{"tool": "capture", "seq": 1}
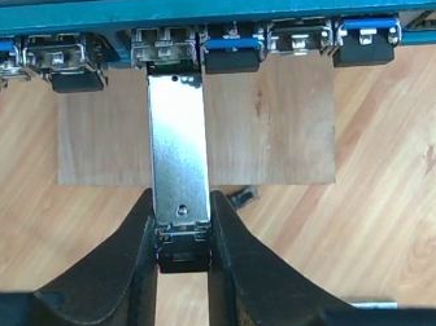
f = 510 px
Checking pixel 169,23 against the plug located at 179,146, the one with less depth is pixel 169,23.
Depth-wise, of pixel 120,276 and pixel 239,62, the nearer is pixel 120,276.
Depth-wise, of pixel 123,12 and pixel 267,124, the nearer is pixel 123,12.
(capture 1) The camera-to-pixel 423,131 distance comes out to 41.4 centimetres.
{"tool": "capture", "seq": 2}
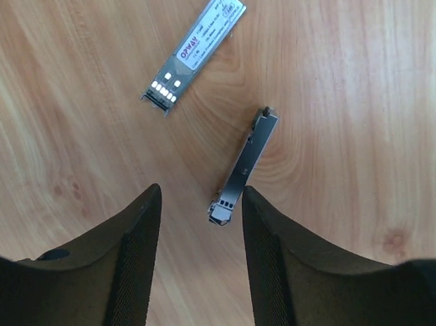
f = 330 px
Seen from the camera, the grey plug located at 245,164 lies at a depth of 14.4 centimetres.
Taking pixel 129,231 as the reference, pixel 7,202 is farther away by 8.5 centimetres.
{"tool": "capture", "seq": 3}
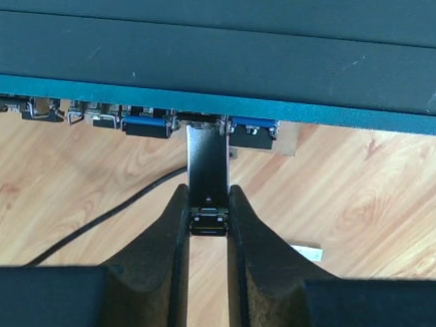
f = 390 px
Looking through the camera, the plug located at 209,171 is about 13.3 centimetres away.
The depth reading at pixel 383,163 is 40.7 centimetres.
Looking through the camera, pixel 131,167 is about 42.5 centimetres away.
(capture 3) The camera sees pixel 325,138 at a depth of 40.7 centimetres.
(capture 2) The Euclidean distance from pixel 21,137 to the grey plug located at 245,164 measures 11.5 centimetres.
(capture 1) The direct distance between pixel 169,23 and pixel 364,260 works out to 35.3 centimetres.
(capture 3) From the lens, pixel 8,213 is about 44.3 centimetres away.
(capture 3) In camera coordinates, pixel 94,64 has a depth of 9.4 centimetres.
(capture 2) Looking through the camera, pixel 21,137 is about 16.2 centimetres away.
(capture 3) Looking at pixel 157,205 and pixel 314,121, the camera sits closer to pixel 314,121.
